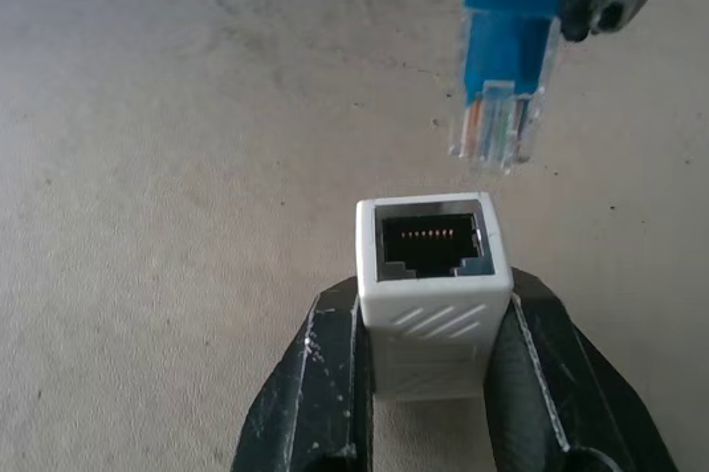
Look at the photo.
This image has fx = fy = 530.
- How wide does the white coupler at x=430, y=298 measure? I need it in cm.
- 2.0 centimeters
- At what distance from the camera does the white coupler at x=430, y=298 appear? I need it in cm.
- 6.9 centimeters
